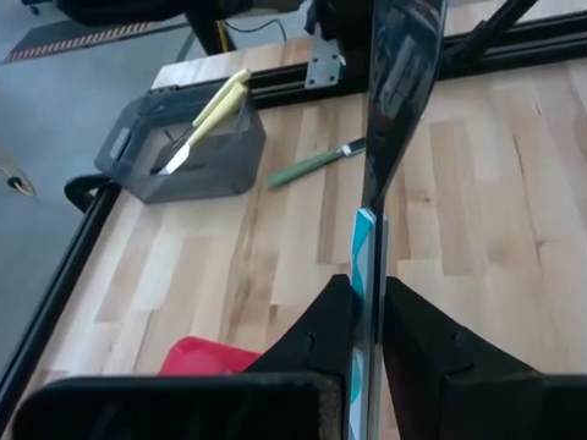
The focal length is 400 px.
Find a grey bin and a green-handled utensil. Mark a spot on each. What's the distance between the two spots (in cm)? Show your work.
Grey bin: pixel (217, 175), depth ≈ 48.9 cm
Green-handled utensil: pixel (352, 148), depth ≈ 51.0 cm
Difference in the image plane ≈ 17.3 cm
Depth difference = 51.0 - 48.9 = 2.1 cm
Total distance = √(difference in the image plane² + depth difference²) = √(17.3² + 2.1²) = 17.4 cm
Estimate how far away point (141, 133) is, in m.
0.585
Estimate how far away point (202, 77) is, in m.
0.695
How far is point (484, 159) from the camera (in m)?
0.451
